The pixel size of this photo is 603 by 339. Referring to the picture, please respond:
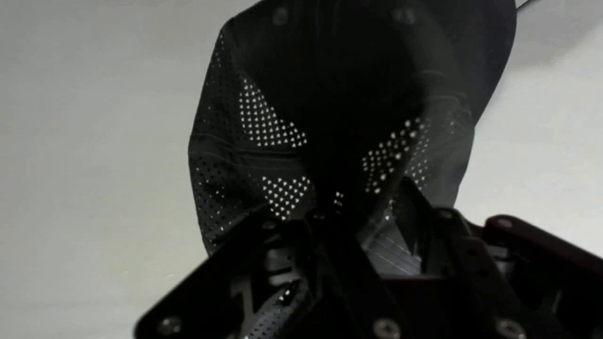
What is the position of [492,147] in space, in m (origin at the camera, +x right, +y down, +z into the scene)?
(0.341, -0.041, 0.623)

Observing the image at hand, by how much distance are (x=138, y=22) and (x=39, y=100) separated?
0.955 feet

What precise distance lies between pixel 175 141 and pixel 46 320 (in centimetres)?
40.5

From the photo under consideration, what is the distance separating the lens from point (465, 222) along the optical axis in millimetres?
125

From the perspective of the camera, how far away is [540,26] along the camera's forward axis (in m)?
0.676

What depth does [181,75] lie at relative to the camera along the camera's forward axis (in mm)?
767

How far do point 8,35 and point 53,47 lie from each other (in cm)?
14.3

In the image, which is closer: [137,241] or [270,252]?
[270,252]

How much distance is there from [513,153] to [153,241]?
680mm

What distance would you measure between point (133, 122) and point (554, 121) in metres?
0.828

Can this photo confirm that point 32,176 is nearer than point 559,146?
No

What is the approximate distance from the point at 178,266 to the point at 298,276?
1.890 ft

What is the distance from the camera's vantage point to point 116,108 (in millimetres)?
764

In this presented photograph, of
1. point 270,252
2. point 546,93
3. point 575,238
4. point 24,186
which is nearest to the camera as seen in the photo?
point 270,252

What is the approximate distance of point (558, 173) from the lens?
595 millimetres

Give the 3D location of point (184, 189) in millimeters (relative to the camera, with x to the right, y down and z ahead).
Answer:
(-233, 39, 679)

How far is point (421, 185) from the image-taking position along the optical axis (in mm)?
158

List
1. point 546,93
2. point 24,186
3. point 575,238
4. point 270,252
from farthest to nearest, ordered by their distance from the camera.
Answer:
point 24,186 → point 546,93 → point 575,238 → point 270,252

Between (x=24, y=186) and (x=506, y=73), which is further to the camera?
(x=24, y=186)

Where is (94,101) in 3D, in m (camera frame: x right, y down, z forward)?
(-0.470, -0.155, 0.777)

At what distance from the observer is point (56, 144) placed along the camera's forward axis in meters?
0.755

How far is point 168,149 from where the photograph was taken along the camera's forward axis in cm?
71.4

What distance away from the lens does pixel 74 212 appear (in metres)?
0.699
